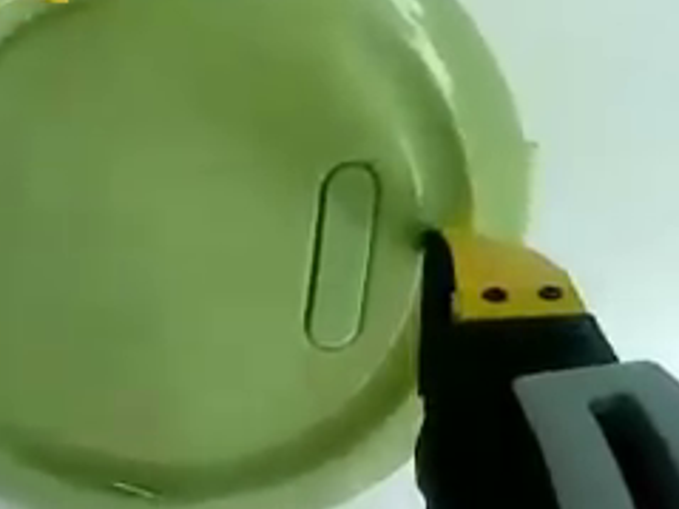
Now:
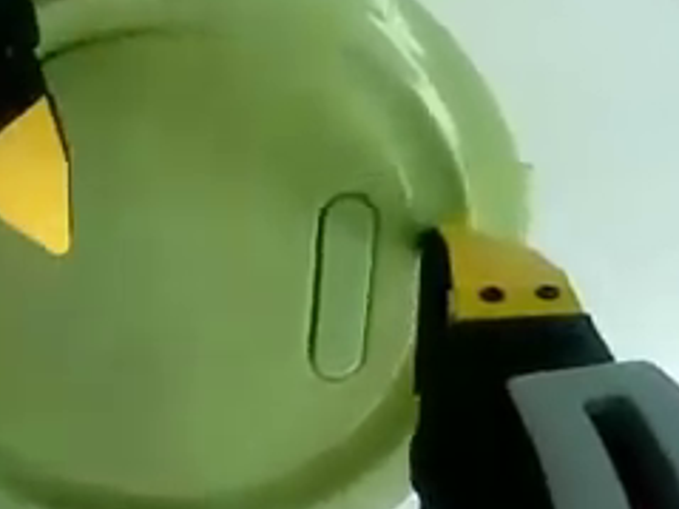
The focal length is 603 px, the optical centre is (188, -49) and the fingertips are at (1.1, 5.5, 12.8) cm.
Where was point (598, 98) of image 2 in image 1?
[599, 76]
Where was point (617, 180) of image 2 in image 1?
[619, 160]
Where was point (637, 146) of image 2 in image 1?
[640, 127]
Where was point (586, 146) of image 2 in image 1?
[588, 124]
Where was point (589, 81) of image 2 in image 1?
[591, 58]
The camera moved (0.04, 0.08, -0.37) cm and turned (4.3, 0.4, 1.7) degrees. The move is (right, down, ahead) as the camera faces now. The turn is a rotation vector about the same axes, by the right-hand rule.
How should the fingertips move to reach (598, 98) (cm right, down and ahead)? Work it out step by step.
Match in image 1: (599, 76)
Lens distortion: too large to triangulate
Depth by eye ~ 19.4 cm
Right of the camera ~ 16.2 cm
Down from the camera ~ 5.8 cm
Offset = (right, down, depth) - fingertips = (16.2, 5.8, 19.4) - (1.1, 5.5, 12.8) = (15.1, 0.3, 6.6) cm
Between the fingers? no
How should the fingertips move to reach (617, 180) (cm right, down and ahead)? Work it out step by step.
Match in image 1: (619, 160)
Lens distortion: too large to triangulate
Depth by eye ~ 18.3 cm
Right of the camera ~ 17.1 cm
Down from the camera ~ 9.2 cm
Offset = (right, down, depth) - fingertips = (17.1, 9.2, 18.3) - (1.1, 5.5, 12.8) = (16.0, 3.7, 5.5) cm
Between the fingers? no
